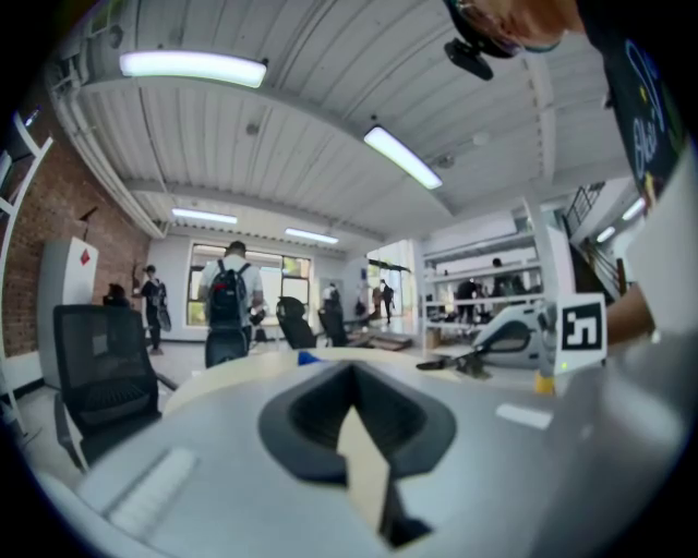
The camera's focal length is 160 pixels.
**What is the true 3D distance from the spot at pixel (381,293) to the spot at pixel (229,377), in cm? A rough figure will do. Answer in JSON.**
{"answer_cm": 525}

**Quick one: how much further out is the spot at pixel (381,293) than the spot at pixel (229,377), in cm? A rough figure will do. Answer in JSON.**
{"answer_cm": 503}

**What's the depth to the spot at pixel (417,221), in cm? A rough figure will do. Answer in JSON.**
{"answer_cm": 367}

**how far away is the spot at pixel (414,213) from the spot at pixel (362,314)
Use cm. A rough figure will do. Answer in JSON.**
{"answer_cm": 359}

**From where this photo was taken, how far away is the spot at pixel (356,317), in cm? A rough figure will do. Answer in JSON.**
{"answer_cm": 544}

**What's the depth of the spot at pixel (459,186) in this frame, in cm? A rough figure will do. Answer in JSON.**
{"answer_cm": 234}

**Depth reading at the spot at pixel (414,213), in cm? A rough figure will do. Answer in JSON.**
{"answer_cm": 329}

